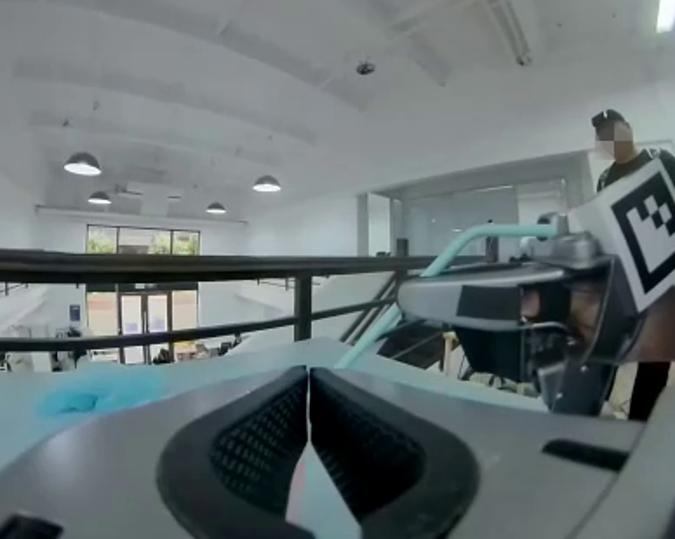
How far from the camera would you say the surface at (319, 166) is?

556.4 centimetres

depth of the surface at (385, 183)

449.2 centimetres

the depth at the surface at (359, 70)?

233.2 centimetres

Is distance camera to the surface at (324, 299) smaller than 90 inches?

no

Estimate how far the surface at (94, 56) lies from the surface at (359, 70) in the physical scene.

382.1 centimetres

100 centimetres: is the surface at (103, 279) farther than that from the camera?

no

